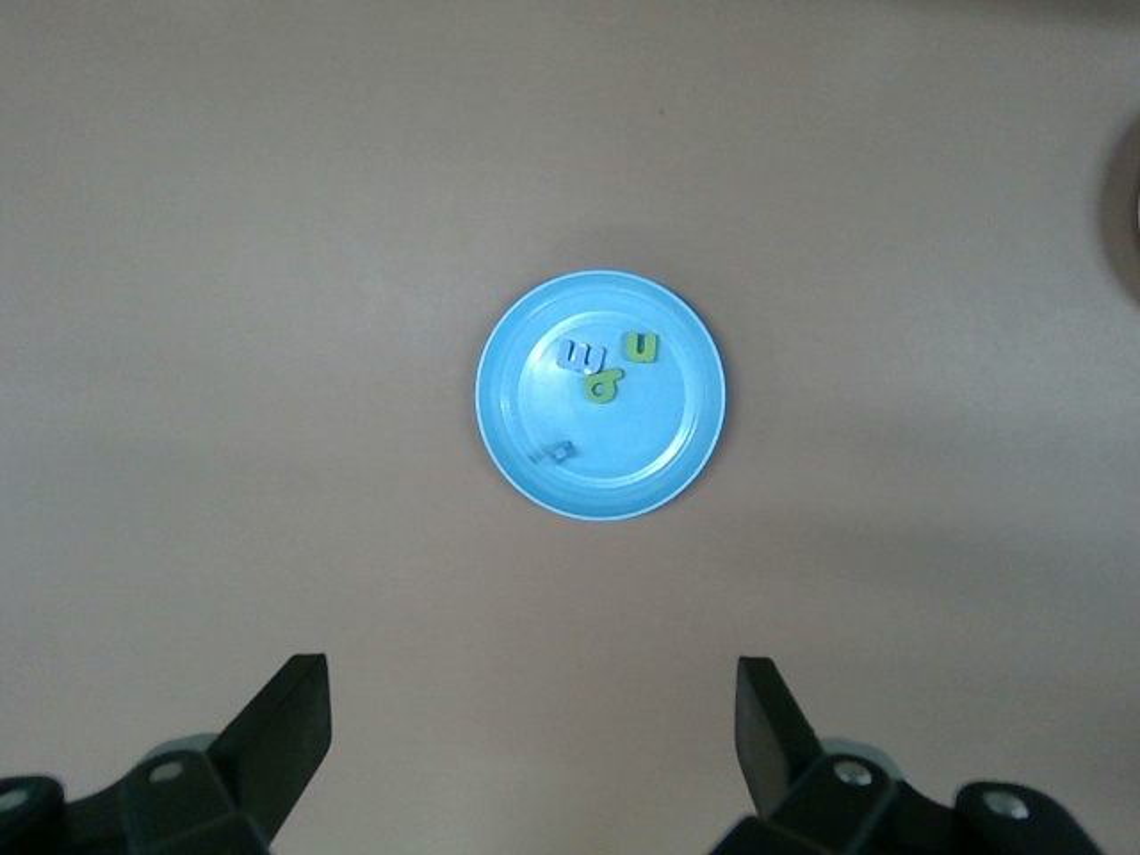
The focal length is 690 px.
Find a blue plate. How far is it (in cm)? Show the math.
Location: (659, 430)
Edge pixels: (474, 396), (725, 396)
Apparent size = 725 - 474 = 251 px
Actual size ≈ 20.1 cm
Distance from the camera = focal length · actual size / apparent size = 690 · 20.1 / 251 = 55.3 cm
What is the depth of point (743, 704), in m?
0.141
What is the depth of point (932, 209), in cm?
52.8
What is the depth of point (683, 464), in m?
0.555
